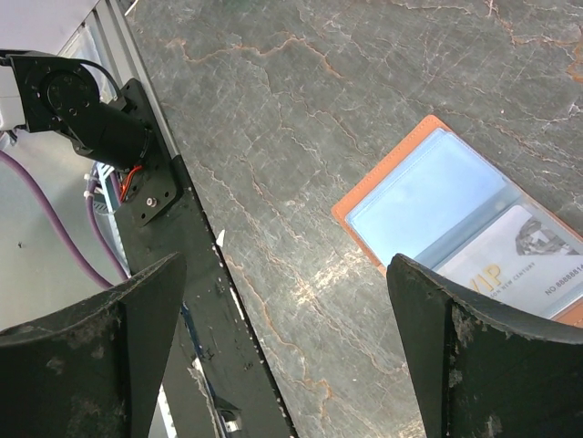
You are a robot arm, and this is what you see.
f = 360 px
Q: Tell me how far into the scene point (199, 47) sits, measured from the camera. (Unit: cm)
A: approximately 41.6 cm
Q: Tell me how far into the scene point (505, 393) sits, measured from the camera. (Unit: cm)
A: approximately 7.1 cm
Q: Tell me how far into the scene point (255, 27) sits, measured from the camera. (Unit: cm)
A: approximately 37.6 cm
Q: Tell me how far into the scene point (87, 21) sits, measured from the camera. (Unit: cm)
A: approximately 56.8 cm
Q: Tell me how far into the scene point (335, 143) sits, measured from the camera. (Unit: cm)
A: approximately 30.2 cm
